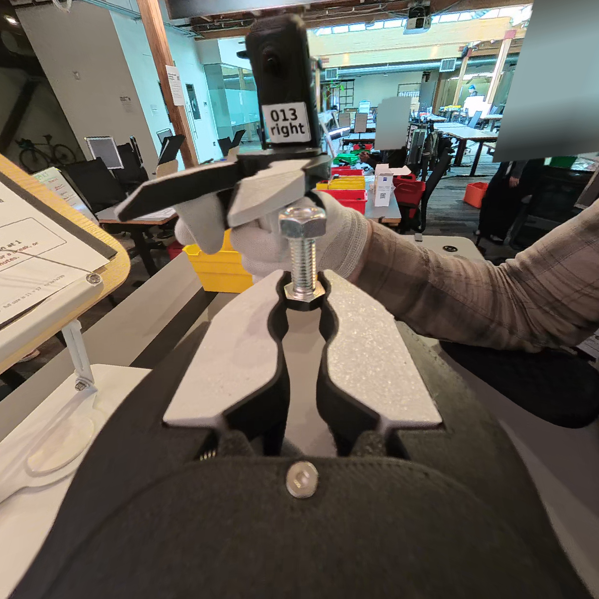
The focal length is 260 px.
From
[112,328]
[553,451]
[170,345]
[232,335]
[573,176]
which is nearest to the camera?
[232,335]

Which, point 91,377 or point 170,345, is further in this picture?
point 170,345

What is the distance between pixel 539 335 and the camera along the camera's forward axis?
1.076ft

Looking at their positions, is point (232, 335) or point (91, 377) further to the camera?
point (91, 377)

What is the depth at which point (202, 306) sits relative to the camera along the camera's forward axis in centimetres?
52.0

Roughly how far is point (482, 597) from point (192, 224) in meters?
0.203

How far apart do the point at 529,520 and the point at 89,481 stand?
0.272ft

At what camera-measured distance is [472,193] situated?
4048mm

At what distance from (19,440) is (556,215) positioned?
2.911m

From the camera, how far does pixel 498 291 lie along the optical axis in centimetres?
31.9

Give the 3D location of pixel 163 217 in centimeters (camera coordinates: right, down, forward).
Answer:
(-114.1, -69.1, 222.7)

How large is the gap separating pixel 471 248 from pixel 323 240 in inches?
22.66

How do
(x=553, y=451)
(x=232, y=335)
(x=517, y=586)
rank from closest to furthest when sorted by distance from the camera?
(x=517, y=586) → (x=232, y=335) → (x=553, y=451)

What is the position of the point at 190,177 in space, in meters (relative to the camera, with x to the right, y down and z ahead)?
(-0.070, -0.078, 0.169)

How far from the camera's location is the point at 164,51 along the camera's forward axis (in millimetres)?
3400

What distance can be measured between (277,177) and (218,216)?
7.9 cm

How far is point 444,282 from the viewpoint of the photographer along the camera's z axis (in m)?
0.304

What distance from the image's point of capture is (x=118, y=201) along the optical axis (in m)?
2.722

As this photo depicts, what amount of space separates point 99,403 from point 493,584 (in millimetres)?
442

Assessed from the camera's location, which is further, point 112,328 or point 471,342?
point 112,328

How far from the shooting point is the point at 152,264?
2537 mm

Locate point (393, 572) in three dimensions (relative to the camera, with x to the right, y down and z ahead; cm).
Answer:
(1.4, 4.0, 3.9)

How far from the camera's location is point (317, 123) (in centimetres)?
22.3
